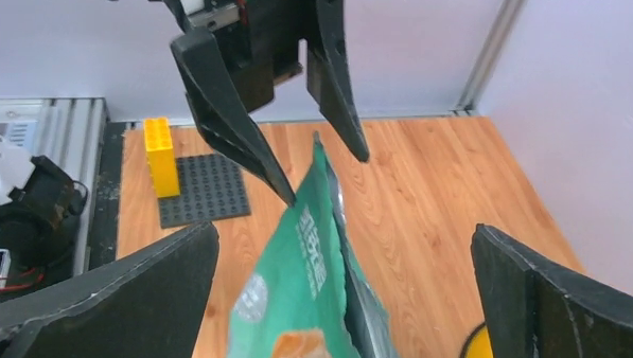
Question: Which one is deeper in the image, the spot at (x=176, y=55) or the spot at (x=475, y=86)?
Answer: spot at (x=475, y=86)

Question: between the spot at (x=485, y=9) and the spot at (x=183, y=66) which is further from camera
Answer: spot at (x=485, y=9)

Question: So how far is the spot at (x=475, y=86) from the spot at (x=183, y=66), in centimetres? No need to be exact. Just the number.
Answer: 83

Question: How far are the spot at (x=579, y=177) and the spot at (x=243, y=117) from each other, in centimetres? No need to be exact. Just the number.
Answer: 64

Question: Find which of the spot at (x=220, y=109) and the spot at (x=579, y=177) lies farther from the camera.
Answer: spot at (x=579, y=177)

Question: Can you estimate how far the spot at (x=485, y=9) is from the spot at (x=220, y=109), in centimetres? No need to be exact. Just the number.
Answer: 73

